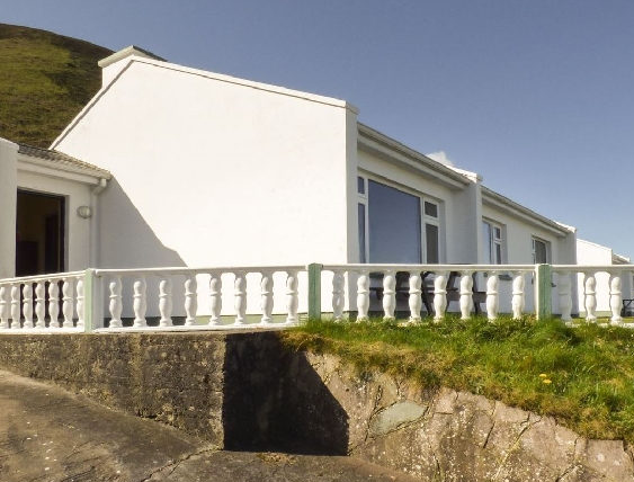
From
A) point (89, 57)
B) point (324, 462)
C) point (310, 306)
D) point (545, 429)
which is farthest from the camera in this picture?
point (89, 57)

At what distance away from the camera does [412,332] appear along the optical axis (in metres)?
7.16

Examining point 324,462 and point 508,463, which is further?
point 324,462

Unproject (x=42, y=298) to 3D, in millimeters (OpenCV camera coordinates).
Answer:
(-3890, 812, 9019)

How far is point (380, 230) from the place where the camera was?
11.9 m

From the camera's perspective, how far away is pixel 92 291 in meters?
8.09

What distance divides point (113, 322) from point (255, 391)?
2.19 metres

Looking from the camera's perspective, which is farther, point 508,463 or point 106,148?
point 106,148

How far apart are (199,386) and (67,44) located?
6736 centimetres

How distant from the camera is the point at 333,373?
22.5 feet

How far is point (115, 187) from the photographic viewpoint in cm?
1265

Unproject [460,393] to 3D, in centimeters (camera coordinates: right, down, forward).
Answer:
(136, 144, 592)

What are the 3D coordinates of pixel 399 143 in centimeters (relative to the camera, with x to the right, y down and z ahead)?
(152, -179, 1126)

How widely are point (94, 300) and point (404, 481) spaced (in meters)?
4.51

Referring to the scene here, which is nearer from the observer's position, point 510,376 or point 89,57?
point 510,376

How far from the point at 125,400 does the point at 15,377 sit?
2.47m

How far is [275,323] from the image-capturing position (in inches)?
300

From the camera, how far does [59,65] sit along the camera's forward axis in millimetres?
53631

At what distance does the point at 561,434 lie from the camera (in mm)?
5235

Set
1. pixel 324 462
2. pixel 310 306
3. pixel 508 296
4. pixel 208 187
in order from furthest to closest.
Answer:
pixel 508 296, pixel 208 187, pixel 310 306, pixel 324 462

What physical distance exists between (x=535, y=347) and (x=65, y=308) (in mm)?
6040

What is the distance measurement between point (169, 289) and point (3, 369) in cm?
348

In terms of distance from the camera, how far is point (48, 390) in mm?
8167
